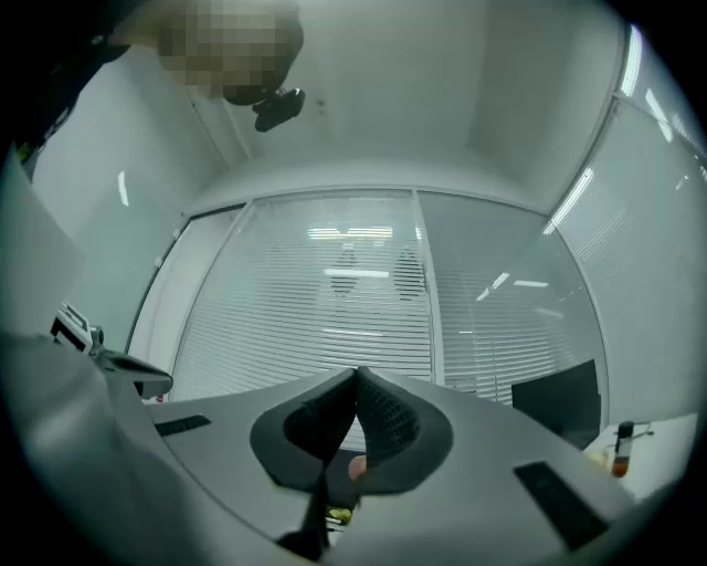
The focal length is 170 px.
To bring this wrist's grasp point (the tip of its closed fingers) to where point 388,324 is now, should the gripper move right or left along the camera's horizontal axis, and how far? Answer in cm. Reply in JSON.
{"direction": "right", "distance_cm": 13.9}

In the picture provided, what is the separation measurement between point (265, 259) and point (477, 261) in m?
1.172

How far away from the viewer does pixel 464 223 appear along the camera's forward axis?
35.71 inches

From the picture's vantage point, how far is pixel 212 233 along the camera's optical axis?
112.3cm

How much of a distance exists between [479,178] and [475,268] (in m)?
1.096

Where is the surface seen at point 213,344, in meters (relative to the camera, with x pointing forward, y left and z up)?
(0.651, 0.700, -0.303)

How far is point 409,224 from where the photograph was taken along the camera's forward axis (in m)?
0.941

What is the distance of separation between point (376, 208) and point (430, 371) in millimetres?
966

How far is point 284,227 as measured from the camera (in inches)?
40.11

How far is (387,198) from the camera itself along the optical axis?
1.091 meters

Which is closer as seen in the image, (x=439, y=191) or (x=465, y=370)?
(x=465, y=370)

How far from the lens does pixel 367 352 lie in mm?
616

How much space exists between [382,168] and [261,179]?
119.5 centimetres

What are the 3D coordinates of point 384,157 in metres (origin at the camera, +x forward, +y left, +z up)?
(1.387, -0.282, 1.215)

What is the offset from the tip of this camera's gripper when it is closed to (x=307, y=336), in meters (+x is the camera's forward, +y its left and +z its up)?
(0.555, 0.193, -0.170)

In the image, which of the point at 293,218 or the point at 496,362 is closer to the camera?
the point at 496,362

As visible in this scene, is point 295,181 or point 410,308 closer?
point 410,308

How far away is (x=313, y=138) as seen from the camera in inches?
68.22

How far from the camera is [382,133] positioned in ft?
5.360

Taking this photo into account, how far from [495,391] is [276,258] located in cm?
122.1

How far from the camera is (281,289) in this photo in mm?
786

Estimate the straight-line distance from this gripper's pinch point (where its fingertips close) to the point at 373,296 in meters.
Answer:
0.630

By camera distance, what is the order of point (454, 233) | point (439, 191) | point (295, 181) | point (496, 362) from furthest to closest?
point (295, 181), point (439, 191), point (454, 233), point (496, 362)

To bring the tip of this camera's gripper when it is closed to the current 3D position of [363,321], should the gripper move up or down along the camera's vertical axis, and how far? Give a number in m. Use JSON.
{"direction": "down", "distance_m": 0.105}

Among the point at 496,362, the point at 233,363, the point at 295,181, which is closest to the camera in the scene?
the point at 496,362

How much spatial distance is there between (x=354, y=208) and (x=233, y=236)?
0.885 m

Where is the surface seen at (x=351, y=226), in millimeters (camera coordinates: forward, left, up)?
(968, 24, 340)
